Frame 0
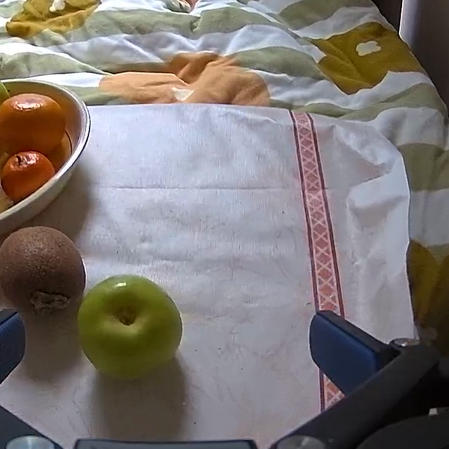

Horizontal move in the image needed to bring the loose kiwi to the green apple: right.
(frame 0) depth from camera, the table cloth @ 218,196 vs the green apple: farther
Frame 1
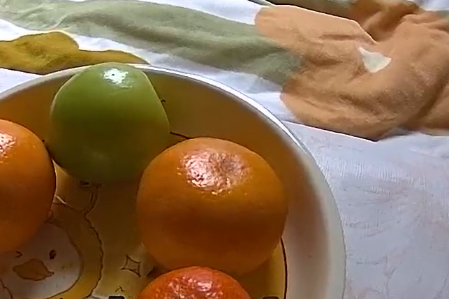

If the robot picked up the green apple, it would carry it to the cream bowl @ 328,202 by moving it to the right in the frame.
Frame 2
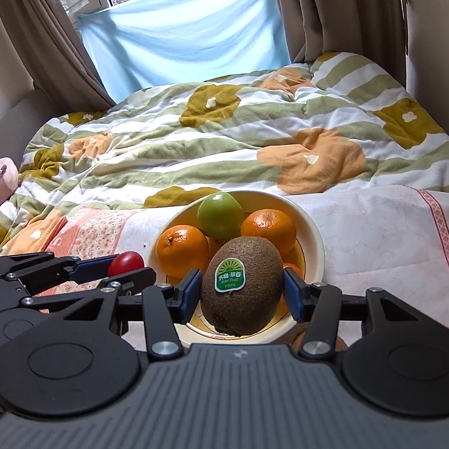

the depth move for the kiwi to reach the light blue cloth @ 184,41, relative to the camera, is farther
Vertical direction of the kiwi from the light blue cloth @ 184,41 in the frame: down
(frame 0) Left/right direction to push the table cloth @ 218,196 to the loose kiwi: left.
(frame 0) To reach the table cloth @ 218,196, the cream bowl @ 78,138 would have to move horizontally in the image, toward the right.
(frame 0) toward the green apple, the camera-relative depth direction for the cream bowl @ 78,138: closer
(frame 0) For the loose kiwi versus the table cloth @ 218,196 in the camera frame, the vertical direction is down.
